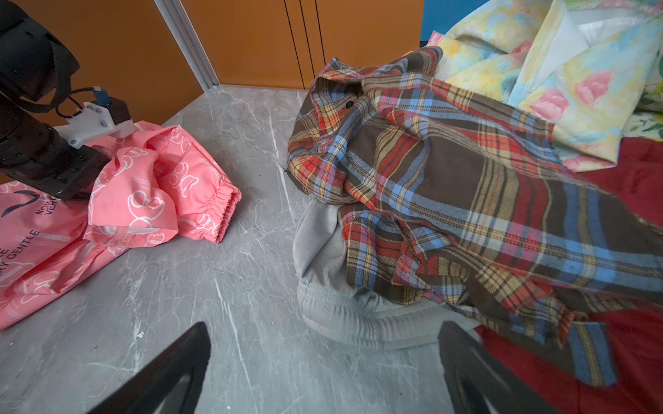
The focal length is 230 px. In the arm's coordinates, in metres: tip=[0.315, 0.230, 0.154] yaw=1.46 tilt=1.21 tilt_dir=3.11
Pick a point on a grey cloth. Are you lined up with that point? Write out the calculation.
Grey cloth: at (334, 287)
Where the gripper would land, going straight down: (355, 381)
Offset right in the picture ≈ -0.009 m
Offset up in the picture ≈ 0.057 m
Picture right, in the arm's axes = (cos(yaw), sin(yaw)) = (cos(1.46), sin(1.46)) = (0.111, 0.994)
Picture up, in the arm's axes = (-sin(yaw), cos(yaw)) = (-0.994, 0.111)
Move = offset right × picture right + offset up × picture up = -0.009 × (0.111, 0.994) + 0.057 × (-0.994, 0.111) = (-0.058, -0.003) m
New position = tip + move = (0.315, 0.230) + (-0.058, -0.003) = (0.257, 0.227) m
Length of the move = √((-0.058)² + (-0.003)²) = 0.058 m
Lined up (within 0.02 m)? 0.058 ≥ 0.02, so no
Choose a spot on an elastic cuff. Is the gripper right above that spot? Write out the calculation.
Elastic cuff: at (221, 211)
Where the gripper would land, going straight down: (355, 381)
Offset right in the picture ≈ -0.164 m
Offset up in the picture ≈ 0.178 m
Picture right, in the arm's axes = (cos(yaw), sin(yaw)) = (cos(1.46), sin(1.46)) = (0.111, 0.994)
Picture up, in the arm's axes = (-sin(yaw), cos(yaw)) = (-0.994, 0.111)
Move = offset right × picture right + offset up × picture up = -0.164 × (0.111, 0.994) + 0.178 × (-0.994, 0.111) = (-0.195, -0.143) m
New position = tip + move = (0.315, 0.230) + (-0.195, -0.143) = (0.120, 0.087) m
Length of the move = √((-0.195)² + (-0.143)²) = 0.242 m
Lined up (within 0.02 m)? 0.242 ≥ 0.02, so no
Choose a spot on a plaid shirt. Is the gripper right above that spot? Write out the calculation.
Plaid shirt: at (448, 187)
Where the gripper would land, going straight down: (355, 381)
Offset right in the picture ≈ 0.084 m
Offset up in the picture ≈ 0.091 m
Picture right, in the arm's axes = (cos(yaw), sin(yaw)) = (cos(1.46), sin(1.46)) = (0.111, 0.994)
Picture up, in the arm's axes = (-sin(yaw), cos(yaw)) = (-0.994, 0.111)
Move = offset right × picture right + offset up × picture up = 0.084 × (0.111, 0.994) + 0.091 × (-0.994, 0.111) = (-0.081, 0.094) m
New position = tip + move = (0.315, 0.230) + (-0.081, 0.094) = (0.234, 0.324) m
Length of the move = √((-0.081)² + 0.094²) = 0.124 m
Lined up (within 0.02 m)? 0.124 ≥ 0.02, so no
